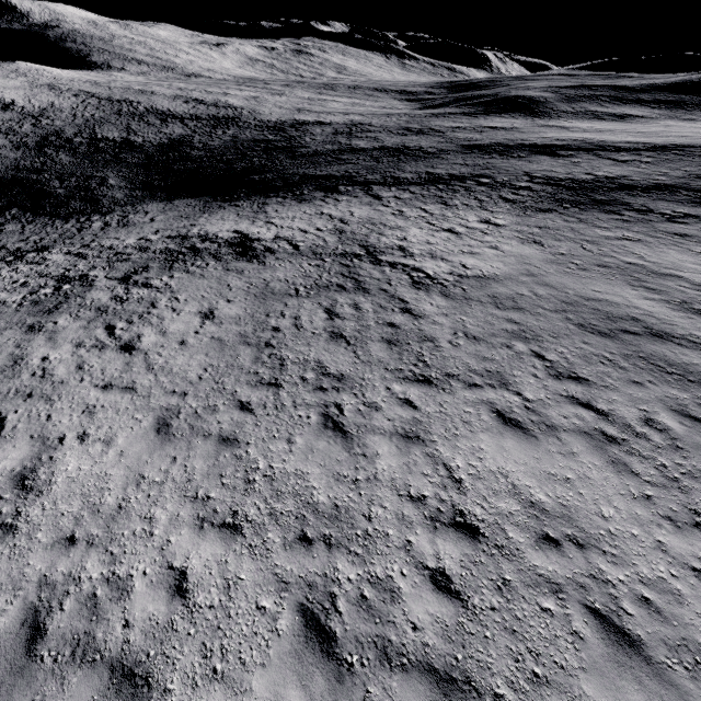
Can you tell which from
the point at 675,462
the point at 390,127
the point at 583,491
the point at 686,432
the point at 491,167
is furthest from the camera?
the point at 390,127

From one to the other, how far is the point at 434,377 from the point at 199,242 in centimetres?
2094

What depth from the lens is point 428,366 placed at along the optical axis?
10180 millimetres

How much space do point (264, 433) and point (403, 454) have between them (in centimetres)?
323

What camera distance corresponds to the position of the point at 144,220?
34.3 meters

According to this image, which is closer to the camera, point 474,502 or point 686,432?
point 474,502

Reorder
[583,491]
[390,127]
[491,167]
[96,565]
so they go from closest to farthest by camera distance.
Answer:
[96,565] → [583,491] → [491,167] → [390,127]

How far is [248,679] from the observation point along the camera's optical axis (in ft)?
14.8

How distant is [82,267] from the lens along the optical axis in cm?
2167

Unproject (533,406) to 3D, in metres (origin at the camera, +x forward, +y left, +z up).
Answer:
(8.62, -4.51, -1.39)

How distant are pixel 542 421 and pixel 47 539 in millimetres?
10184

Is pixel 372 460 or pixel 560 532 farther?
pixel 372 460

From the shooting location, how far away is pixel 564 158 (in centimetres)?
3500

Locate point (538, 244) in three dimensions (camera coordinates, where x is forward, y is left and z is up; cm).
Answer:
(1873, -1004, 565)

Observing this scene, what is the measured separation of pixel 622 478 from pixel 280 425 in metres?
7.19

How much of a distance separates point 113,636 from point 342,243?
19.1 metres

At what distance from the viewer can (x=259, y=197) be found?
118ft

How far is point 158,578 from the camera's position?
5.57m

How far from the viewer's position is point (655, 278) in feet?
48.4

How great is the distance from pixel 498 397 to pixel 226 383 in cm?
737

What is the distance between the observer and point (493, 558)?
568 cm

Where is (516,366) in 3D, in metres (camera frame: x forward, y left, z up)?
(10.02, -4.74, -0.45)

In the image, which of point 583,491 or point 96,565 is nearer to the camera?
point 96,565
